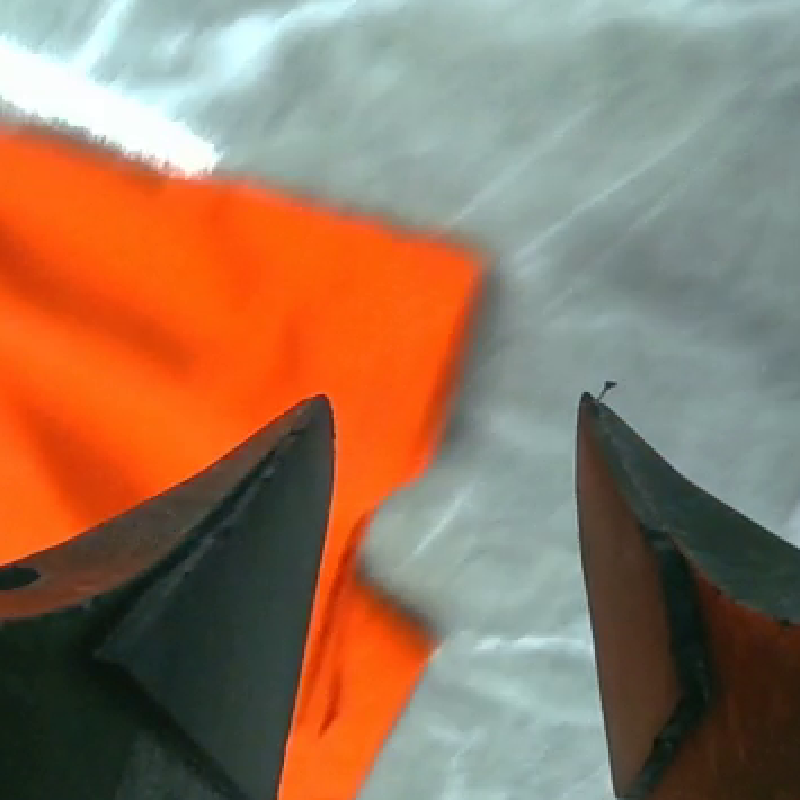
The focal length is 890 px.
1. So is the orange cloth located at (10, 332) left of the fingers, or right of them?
left
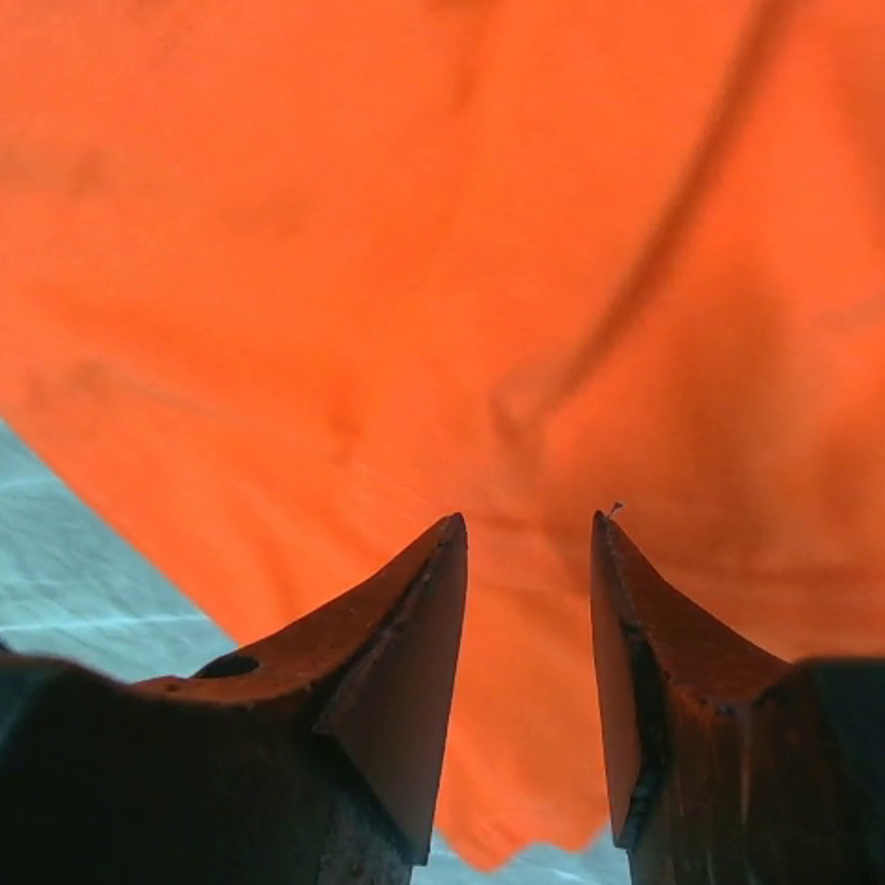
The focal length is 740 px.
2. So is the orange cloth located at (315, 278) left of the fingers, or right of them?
left
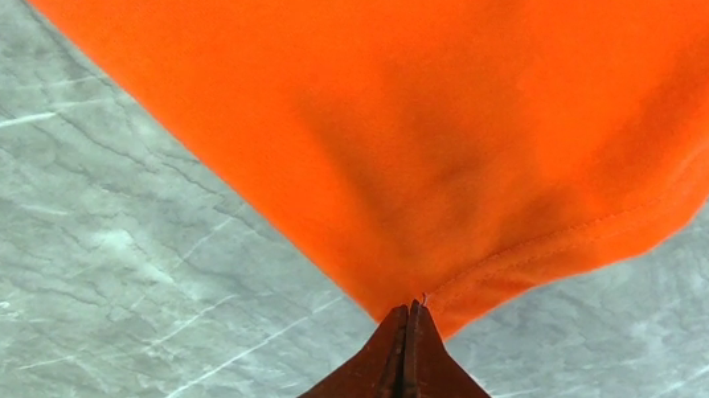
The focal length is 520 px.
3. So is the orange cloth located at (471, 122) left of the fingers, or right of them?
right
